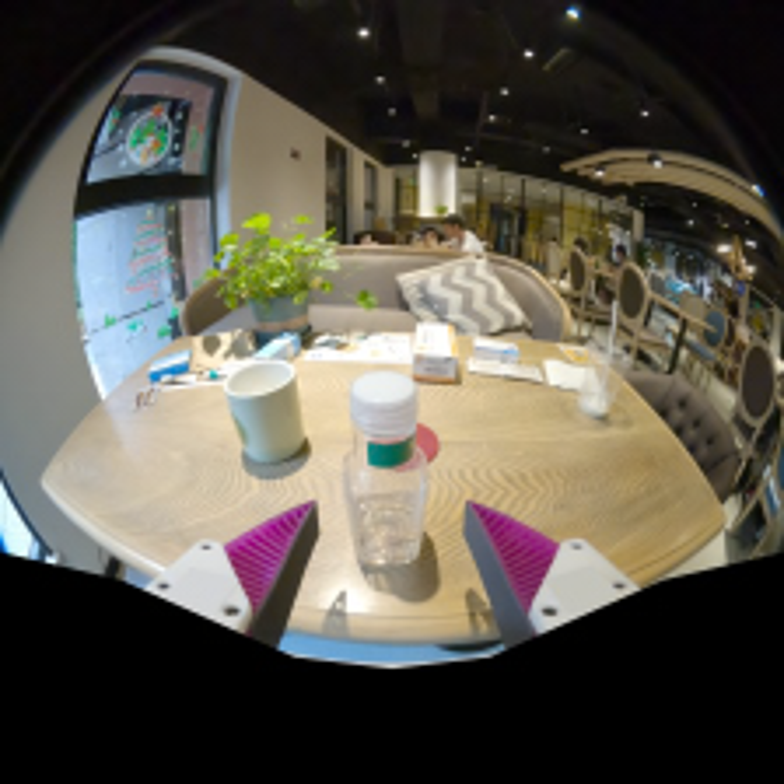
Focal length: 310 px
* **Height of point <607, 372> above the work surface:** 8.1cm
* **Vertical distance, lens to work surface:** 25.2cm
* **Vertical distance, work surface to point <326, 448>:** 0.0cm
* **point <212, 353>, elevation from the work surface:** 1.9cm
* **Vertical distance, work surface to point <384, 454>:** 12.6cm
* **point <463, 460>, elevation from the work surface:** 0.0cm
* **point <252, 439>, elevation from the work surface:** 3.9cm
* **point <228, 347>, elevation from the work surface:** 2.1cm
